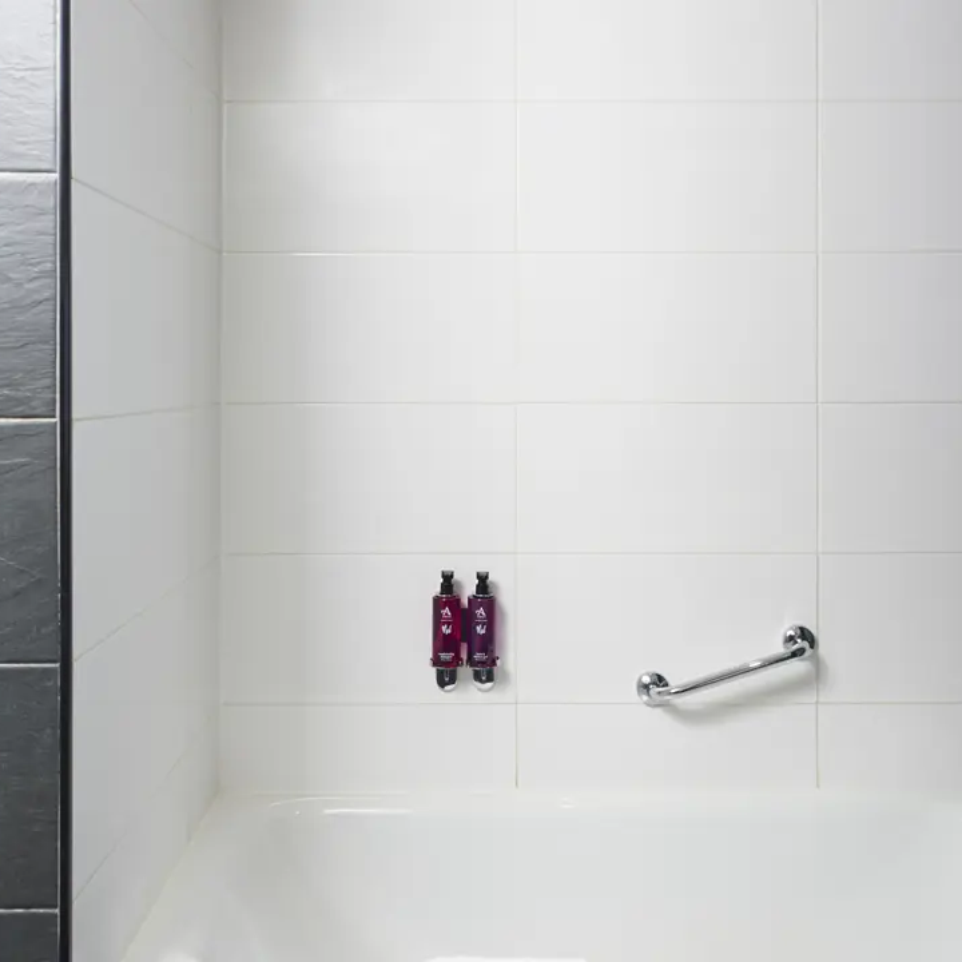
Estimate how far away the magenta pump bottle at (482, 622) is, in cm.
236.7
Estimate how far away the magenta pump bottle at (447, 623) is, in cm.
235.0
